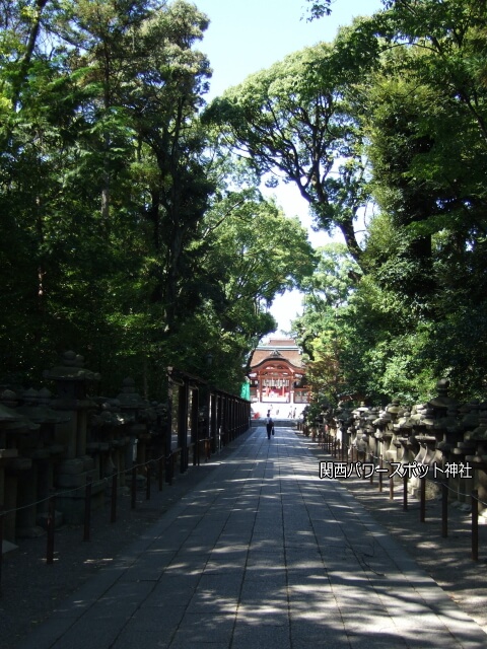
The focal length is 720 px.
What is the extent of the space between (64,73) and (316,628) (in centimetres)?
1426

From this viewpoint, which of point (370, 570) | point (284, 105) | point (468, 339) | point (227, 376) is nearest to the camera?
point (370, 570)

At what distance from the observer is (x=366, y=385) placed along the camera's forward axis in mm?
24625

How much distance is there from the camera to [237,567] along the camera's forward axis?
745cm

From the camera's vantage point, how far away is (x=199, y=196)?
25531 millimetres

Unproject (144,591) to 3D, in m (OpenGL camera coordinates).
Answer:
(-0.90, -2.43, -6.54)

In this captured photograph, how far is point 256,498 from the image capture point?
1330 centimetres

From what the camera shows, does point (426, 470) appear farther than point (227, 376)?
No

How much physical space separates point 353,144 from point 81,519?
21.3 metres

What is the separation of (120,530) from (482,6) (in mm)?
10258

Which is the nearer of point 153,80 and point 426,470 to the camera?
point 426,470

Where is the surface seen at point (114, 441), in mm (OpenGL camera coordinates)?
(-2336, -2116, -12977)

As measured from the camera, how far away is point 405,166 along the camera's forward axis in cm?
2048

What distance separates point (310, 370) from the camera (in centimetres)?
3991

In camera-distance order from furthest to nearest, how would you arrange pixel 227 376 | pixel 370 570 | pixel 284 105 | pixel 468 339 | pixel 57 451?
pixel 227 376, pixel 284 105, pixel 468 339, pixel 57 451, pixel 370 570

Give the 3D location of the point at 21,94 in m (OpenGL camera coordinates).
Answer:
(-3.98, 4.12, -12.90)

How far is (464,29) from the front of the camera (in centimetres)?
1365

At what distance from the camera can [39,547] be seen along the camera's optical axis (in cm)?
830

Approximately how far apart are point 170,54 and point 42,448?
16393 millimetres

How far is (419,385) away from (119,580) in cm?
1448

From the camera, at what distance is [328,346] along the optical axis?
37.5m

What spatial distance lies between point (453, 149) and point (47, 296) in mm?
7875

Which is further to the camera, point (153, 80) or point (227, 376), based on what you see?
point (227, 376)
